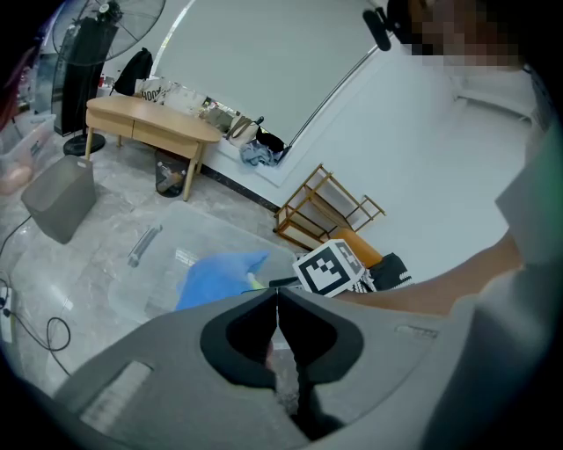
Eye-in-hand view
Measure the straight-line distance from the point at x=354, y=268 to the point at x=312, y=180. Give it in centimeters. 118.5 centimeters
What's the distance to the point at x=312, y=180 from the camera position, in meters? 1.229 meters
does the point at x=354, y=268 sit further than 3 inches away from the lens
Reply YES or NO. YES
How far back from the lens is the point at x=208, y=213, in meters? 0.912 meters
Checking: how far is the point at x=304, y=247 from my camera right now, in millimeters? 1327 millimeters
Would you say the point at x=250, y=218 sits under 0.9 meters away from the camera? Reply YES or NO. NO
